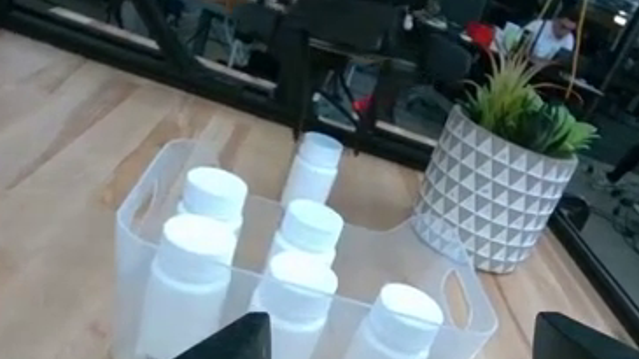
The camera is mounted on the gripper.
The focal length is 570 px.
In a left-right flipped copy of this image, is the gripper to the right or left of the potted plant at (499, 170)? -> right
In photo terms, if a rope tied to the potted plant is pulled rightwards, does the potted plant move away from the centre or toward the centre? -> away from the centre
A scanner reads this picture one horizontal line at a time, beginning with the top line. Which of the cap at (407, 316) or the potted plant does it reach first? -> the potted plant
